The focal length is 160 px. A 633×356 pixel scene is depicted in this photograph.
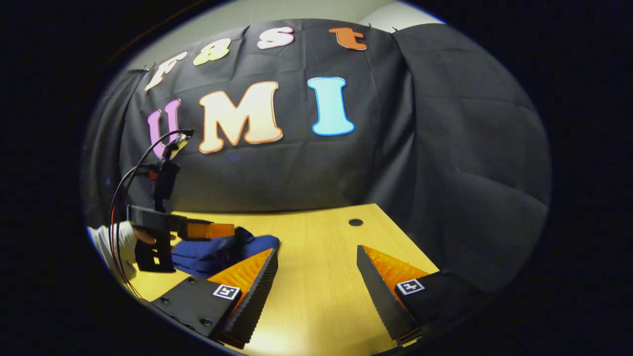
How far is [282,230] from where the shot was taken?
1.842 ft

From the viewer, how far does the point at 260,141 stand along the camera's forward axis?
58.8 cm

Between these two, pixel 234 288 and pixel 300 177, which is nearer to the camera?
pixel 234 288

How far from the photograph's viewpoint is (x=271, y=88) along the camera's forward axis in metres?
0.535

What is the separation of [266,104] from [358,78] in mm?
423

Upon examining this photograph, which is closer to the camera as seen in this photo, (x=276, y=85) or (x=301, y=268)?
(x=301, y=268)

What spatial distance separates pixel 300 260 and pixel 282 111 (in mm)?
605

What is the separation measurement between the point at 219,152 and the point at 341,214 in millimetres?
606

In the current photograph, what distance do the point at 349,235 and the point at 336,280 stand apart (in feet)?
0.681

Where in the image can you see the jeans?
(217,251)

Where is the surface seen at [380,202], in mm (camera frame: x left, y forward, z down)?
(-313, 736, 119)

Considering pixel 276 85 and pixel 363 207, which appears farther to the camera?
pixel 363 207

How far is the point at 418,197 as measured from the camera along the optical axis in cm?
73.3

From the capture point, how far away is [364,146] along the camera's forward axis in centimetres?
62.7

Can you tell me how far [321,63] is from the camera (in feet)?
1.708

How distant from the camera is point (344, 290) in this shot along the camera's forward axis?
0.270 metres

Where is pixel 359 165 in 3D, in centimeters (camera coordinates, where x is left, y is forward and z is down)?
(-18.3, 65.8, -7.8)

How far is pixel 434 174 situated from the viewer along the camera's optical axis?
60.4 centimetres
